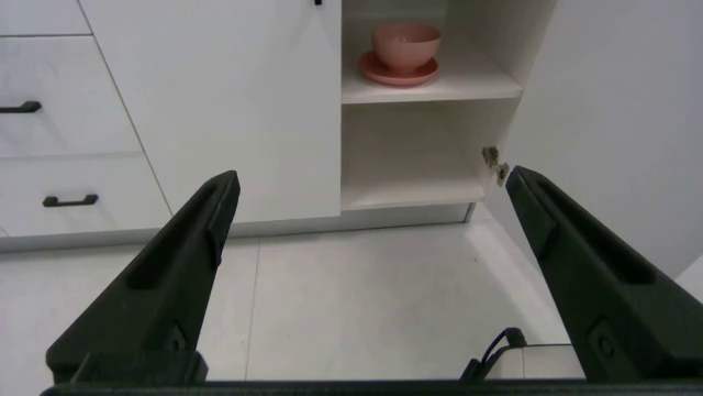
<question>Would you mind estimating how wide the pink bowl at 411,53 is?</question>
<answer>approx. 0.129 metres</answer>
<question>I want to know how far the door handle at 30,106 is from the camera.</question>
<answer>approx. 0.613 metres</answer>
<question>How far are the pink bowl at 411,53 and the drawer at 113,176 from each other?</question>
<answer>approx. 0.656 metres</answer>
